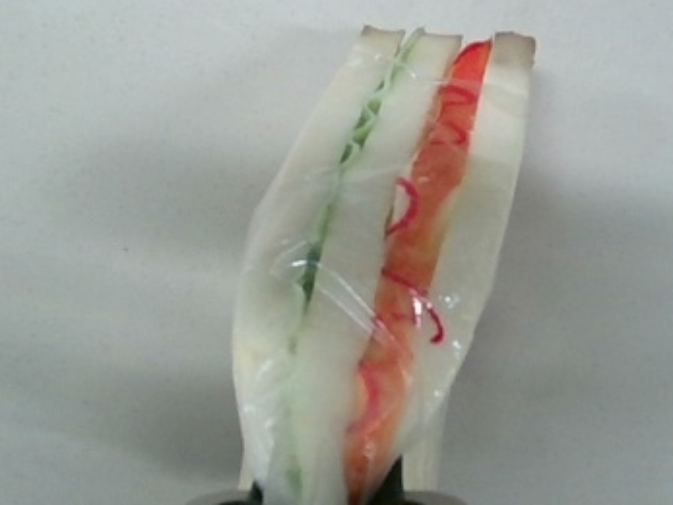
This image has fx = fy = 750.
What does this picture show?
It shows a sandwich in clear plastic wrap, with green and orange-red fillings between slices of white bread, against a plain pale surface.

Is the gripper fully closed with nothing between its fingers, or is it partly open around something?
It is partly open, with its dark fingertips around the lower end of an item.

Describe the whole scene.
A sandwich wrapped in clear, shiny plastic is seen against a plain light grey surface with soft shadows on it. Its white bread is layered with a thin green filling and a thicker orange-red one, with curly pinkish-red strands over it. Dark gripper tips are visible at the bottom edge of the view.

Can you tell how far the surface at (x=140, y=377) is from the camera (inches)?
Approx. 9.9 in.

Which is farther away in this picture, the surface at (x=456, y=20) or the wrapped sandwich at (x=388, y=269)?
The surface at (x=456, y=20).

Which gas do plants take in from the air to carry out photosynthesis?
Plants take in carbon dioxide for photosynthesis.

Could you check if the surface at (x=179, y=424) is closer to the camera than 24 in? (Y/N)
Y.

